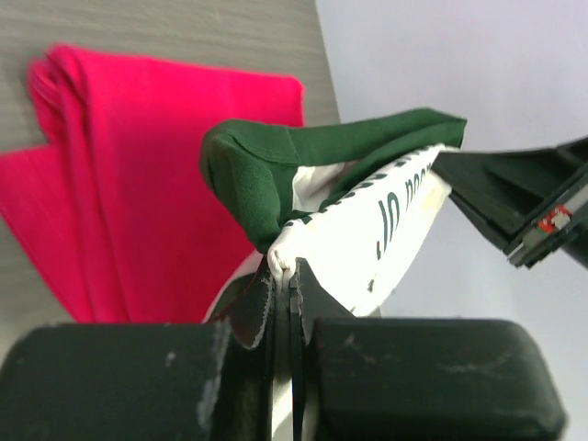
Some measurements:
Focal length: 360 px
<question>Guess how far pixel (192, 260) is from the lens.</question>
<answer>26.4 centimeters</answer>
<question>What's the straight distance from pixel (566, 369) over to pixel (444, 69)?</question>
<answer>40.1 centimeters</answer>
<question>Estimate the distance from the camera to pixel (378, 231).</question>
<answer>17.8 centimeters</answer>
<question>Is pixel (435, 412) more than 4 centimeters from where the picture was taken? Write 1 for yes and 0 for no.</question>
<answer>0</answer>
<question>Pixel (378, 231) is how far from pixel (435, 412)?</question>
<answer>15.2 centimeters</answer>
